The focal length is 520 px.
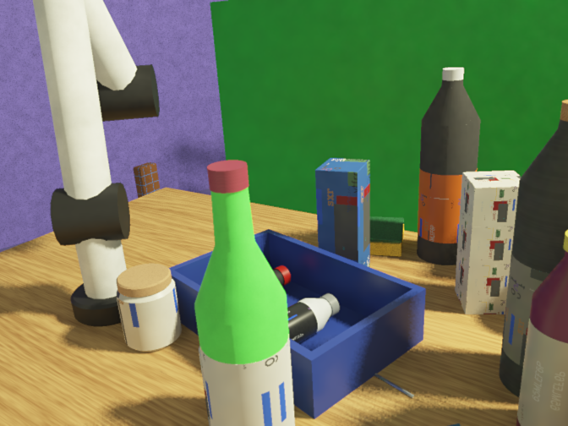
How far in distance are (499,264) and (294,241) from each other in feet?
0.961

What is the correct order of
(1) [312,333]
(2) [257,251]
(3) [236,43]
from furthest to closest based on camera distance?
(3) [236,43] → (1) [312,333] → (2) [257,251]

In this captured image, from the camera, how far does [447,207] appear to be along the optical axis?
827 millimetres

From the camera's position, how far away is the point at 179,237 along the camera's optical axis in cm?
104.3

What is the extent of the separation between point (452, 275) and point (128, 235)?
50.6 centimetres

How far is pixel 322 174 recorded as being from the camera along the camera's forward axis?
2.530ft

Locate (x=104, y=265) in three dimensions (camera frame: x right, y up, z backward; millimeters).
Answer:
(-258, -76, -735)

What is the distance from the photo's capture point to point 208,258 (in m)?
0.773

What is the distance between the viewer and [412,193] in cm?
126.1

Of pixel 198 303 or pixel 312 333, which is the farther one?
pixel 312 333

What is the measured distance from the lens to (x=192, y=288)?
2.240 ft

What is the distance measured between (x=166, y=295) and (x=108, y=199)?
15.9 cm

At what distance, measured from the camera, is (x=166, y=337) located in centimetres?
67.8

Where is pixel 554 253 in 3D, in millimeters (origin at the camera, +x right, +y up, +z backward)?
(255, -39, -494)

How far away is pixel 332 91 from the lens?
1293mm

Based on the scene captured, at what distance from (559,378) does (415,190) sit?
2.703 feet

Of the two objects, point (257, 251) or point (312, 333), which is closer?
point (257, 251)
